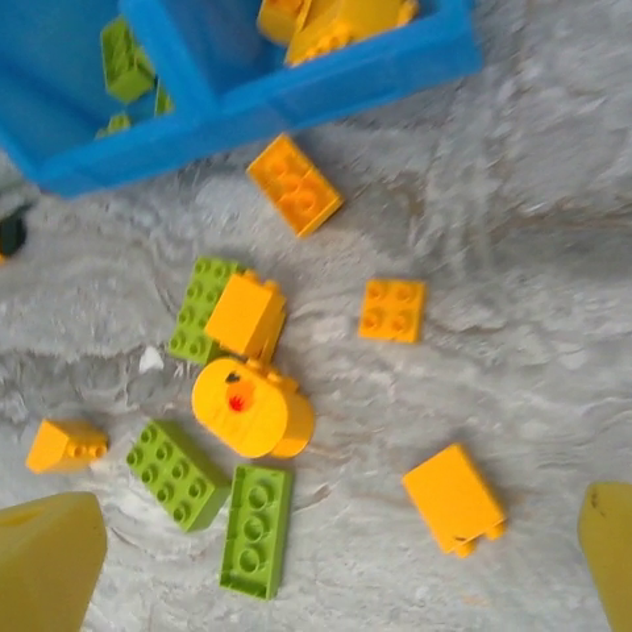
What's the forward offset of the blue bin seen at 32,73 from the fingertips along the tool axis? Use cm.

33 centimetres.

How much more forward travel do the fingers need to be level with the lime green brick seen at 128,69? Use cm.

36 centimetres.

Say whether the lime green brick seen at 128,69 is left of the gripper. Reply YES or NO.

YES.

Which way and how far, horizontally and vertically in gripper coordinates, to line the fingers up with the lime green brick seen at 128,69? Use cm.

Left: 16 centimetres / up: 8 centimetres.

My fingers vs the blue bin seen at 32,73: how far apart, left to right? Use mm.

Left: 212 millimetres.

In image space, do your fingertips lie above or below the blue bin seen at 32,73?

Below.

